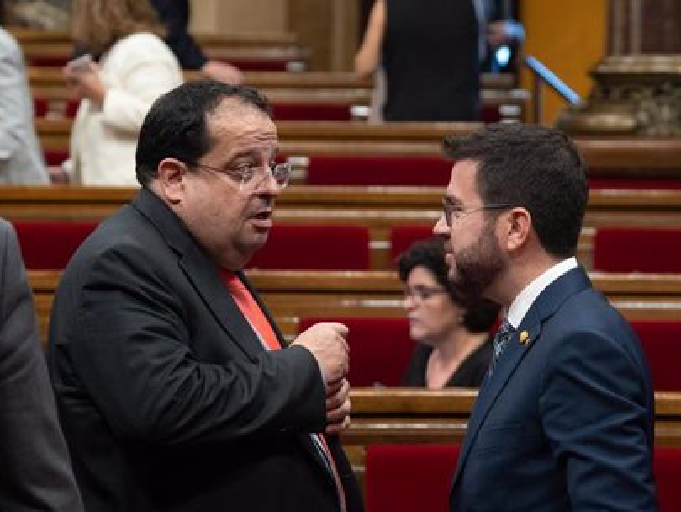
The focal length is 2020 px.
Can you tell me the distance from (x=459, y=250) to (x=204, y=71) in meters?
4.23

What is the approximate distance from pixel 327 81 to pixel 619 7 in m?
2.31

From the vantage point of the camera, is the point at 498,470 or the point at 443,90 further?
the point at 443,90

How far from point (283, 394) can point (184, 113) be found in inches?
16.7

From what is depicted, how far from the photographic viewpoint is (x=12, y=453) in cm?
214

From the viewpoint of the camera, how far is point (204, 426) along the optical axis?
2.52 metres

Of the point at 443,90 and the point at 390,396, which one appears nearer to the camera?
the point at 390,396

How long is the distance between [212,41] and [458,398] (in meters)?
6.98

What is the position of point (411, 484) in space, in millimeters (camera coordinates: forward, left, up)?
(3560, -124, -401)

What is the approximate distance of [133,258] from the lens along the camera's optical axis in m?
2.61

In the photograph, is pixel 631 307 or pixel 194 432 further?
pixel 631 307

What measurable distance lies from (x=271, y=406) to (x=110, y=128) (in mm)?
3042

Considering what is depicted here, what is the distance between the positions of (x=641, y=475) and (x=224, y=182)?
2.36 ft

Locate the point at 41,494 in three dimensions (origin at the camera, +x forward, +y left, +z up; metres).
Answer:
(2.15, 0.32, -0.25)

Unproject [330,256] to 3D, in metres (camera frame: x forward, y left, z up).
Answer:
(5.56, 0.03, 0.00)

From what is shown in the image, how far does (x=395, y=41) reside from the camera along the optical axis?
23.8 ft

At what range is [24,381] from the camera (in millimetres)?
2151

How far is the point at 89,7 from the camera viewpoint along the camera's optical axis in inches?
216

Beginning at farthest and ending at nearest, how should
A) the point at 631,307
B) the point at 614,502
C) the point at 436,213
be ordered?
1. the point at 436,213
2. the point at 631,307
3. the point at 614,502

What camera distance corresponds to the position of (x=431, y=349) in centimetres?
449

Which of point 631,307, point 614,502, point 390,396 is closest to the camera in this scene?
point 614,502

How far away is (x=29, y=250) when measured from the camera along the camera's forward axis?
5426 millimetres

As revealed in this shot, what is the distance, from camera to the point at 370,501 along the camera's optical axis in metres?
3.56
